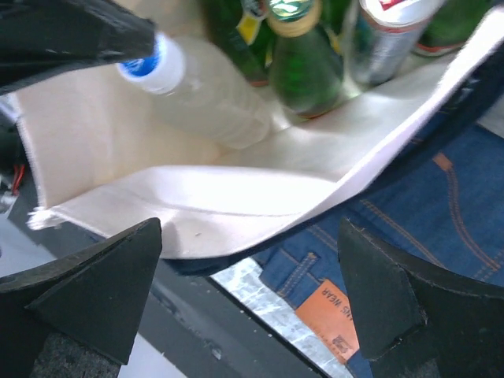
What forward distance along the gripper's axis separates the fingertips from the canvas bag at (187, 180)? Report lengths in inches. 0.9
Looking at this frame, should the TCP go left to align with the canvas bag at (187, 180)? Yes
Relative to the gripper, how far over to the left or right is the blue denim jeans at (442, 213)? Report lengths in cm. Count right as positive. +18.0
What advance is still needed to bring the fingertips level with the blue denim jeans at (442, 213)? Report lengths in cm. 8.9
